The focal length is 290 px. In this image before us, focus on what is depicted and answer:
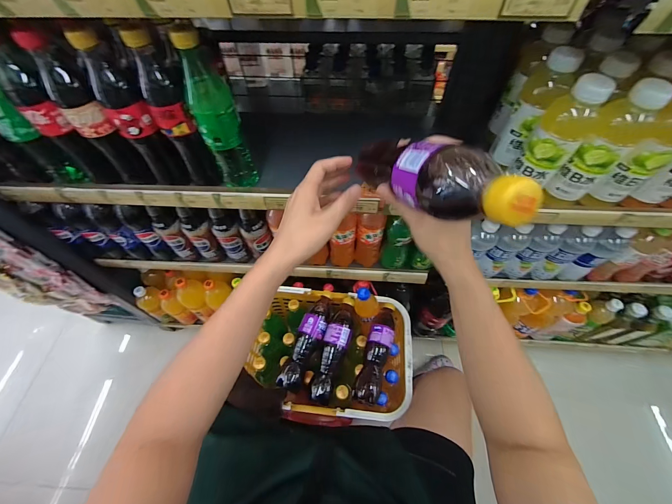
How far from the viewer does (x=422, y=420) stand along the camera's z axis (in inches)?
23.52

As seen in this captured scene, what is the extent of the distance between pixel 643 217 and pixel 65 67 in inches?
35.89

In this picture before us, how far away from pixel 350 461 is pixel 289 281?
48.3 centimetres

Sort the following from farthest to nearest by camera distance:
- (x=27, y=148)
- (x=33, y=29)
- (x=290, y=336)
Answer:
(x=290, y=336) → (x=27, y=148) → (x=33, y=29)

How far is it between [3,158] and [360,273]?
72.3cm

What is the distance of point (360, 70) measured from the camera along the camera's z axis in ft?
2.163

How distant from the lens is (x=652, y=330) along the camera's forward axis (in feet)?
2.960

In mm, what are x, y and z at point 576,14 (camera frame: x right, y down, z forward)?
(221, -219, 265)

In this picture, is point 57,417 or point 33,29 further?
point 57,417

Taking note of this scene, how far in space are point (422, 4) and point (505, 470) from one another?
470 mm

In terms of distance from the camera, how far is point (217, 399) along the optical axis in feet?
0.993

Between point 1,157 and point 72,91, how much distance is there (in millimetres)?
242

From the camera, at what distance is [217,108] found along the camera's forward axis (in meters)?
0.398

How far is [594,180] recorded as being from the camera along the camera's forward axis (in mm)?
440

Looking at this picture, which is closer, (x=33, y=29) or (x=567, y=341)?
(x=33, y=29)

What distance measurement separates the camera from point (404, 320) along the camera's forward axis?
0.751 meters

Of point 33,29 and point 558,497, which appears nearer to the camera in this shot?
point 558,497

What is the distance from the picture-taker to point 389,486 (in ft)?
1.597

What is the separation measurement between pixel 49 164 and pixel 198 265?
349 mm

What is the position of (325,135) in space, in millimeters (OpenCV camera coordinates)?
(-28, -301, 745)

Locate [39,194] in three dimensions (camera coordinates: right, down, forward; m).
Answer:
(-0.584, -0.114, 0.566)

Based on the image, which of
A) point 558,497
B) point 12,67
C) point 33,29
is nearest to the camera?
point 558,497

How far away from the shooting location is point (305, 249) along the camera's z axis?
306 mm
